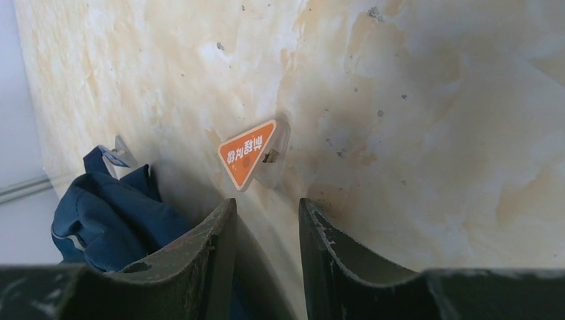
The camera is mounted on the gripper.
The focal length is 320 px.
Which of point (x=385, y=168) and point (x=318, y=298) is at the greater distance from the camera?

point (x=385, y=168)

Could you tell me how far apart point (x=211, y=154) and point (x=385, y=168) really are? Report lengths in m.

0.115

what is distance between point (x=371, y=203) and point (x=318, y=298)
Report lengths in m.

0.051

